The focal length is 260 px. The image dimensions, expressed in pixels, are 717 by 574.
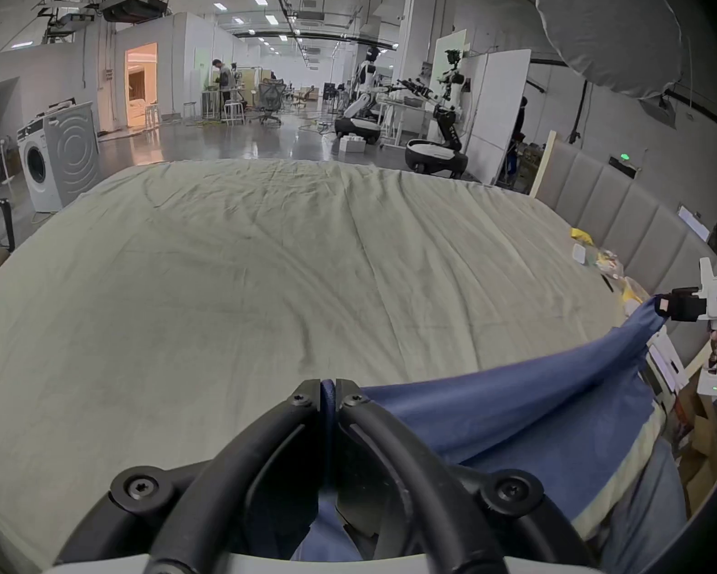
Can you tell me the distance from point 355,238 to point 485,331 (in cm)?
29.0

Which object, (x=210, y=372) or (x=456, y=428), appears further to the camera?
(x=210, y=372)

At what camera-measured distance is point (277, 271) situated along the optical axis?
1.275 feet

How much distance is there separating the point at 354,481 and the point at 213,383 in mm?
223

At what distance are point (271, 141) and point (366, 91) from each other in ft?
5.26

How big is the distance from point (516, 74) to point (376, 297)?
10.431ft

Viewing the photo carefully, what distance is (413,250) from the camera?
50.5 cm

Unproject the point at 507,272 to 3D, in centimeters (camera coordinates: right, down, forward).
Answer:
(33.1, -2.6, 52.2)

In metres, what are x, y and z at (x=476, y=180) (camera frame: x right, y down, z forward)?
(1.535, -1.316, 2.927)

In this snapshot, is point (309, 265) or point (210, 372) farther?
point (309, 265)

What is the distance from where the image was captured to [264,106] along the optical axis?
385.4 cm

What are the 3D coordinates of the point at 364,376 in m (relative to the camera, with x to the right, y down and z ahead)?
(0.009, 0.101, 0.285)

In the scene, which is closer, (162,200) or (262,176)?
(162,200)

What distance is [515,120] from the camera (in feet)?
6.71

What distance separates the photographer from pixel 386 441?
6.9 centimetres

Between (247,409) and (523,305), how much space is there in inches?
19.28

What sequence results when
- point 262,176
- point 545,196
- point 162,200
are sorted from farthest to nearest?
point 545,196
point 262,176
point 162,200

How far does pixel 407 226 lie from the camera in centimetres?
58.3

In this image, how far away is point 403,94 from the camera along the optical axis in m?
3.50

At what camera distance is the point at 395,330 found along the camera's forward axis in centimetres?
34.6

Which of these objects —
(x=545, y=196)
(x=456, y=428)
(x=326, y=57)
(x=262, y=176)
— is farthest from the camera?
(x=326, y=57)

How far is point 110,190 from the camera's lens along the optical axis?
1.711ft

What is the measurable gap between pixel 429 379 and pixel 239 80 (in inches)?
255.80
